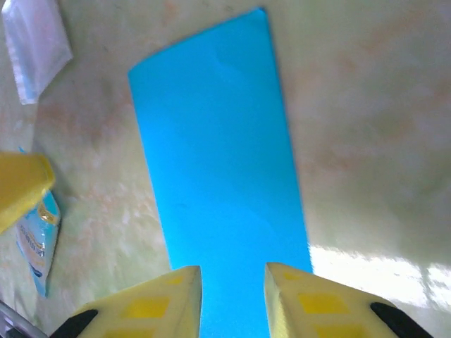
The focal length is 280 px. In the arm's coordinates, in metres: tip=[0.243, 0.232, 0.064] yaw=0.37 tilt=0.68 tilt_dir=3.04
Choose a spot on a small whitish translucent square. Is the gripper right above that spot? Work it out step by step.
Small whitish translucent square: pixel (35, 42)
Going straight down, the gripper lands at: (294, 229)
Offset right in the picture ≈ -0.236 m
Offset up in the picture ≈ 0.131 m
Picture right, in the arm's axes = (cos(yaw), sin(yaw)) = (cos(0.37), sin(0.37)) = (0.932, 0.362)
Picture up, in the arm's axes = (-sin(yaw), cos(yaw)) = (-0.362, 0.932)
Move = offset right × picture right + offset up × picture up = -0.236 × (0.932, 0.362) + 0.131 × (-0.362, 0.932) = (-0.267, 0.037) m
Target = tip + move = (0.243, 0.232) + (-0.267, 0.037) = (-0.024, 0.269) m
Length of the move = √((-0.267)² + 0.037²) = 0.270 m
Lined up (within 0.02 m)? 0.270 ≥ 0.02, so no
